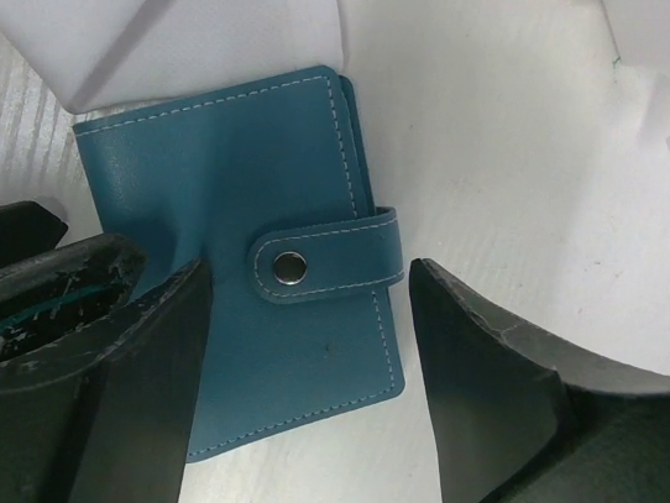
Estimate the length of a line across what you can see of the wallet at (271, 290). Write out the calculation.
Actual size ≈ 10.3 cm
Endpoints: (207, 94), (314, 420)
Apparent size = sqrt((314 - 207)^2 + (420 - 94)^2) = 343 px
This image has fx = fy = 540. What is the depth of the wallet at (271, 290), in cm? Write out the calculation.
Depth = focal length * actual size / apparent size = 540 * 10.3 / 343 = 16.2 cm
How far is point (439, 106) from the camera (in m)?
0.165
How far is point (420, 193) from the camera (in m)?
0.169
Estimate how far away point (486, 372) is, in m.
0.085
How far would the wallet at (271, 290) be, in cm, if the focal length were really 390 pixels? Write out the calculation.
Depth = focal length * actual size / apparent size = 390 * 10.3 / 343 = 11.7 cm
